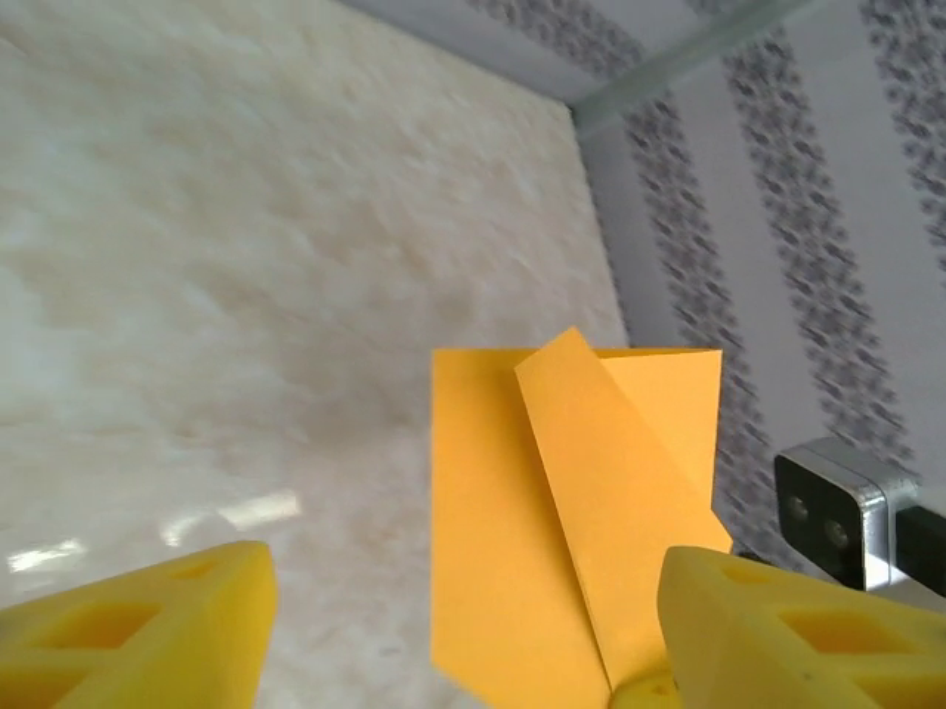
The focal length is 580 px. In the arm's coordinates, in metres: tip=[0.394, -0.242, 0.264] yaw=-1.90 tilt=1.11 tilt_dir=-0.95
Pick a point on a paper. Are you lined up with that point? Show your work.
Paper: pixel (572, 451)
Where the gripper would land if it went straight down: (22, 572)
Offset right in the picture ≈ 0.063 m
Offset up in the picture ≈ 0.033 m
Picture right, in the arm's axes = (cos(yaw), sin(yaw)) = (cos(-1.90), sin(-1.90)) = (-0.323, -0.946)
Picture up, in the arm's axes = (-sin(yaw), cos(yaw)) = (0.946, -0.323)
Move = offset right × picture right + offset up × picture up = 0.063 × (-0.323, -0.946) + 0.033 × (0.946, -0.323) = (0.011, -0.070) m
Target = tip + move = (0.394, -0.242) + (0.011, -0.070) = (0.405, -0.312) m
Distance to move = √(0.011² + (-0.070)²) = 0.071 m
Lined up (within 0.02 m)? 0.071 ≥ 0.02, so no
